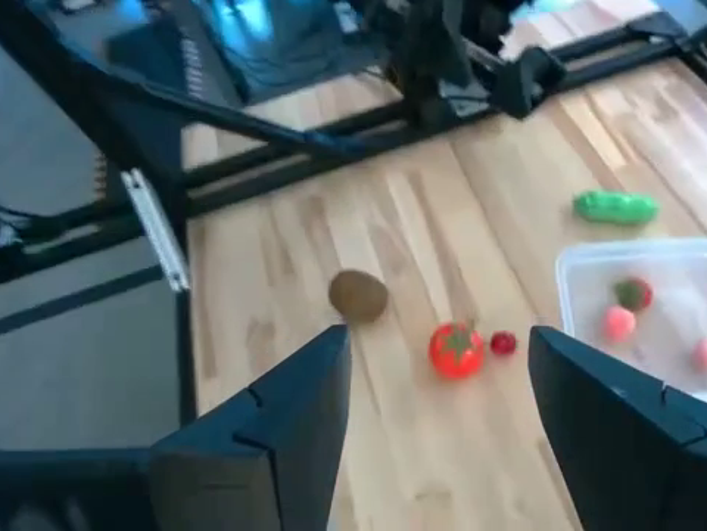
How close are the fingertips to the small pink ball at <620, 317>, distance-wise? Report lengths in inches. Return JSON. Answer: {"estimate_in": 16.0}
